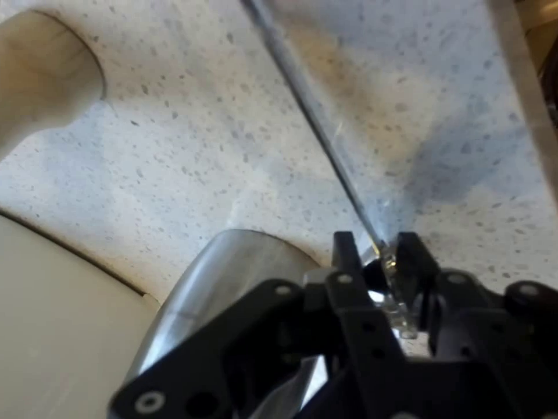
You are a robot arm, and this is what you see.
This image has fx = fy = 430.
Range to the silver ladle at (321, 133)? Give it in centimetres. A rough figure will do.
15 centimetres

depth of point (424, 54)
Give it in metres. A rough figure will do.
0.12 metres

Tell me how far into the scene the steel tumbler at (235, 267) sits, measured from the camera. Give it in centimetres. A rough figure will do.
21 centimetres

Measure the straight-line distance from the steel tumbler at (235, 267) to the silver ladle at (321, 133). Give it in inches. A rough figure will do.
4 inches

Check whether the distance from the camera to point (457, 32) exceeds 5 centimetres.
yes

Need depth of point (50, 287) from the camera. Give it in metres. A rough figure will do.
0.33 metres

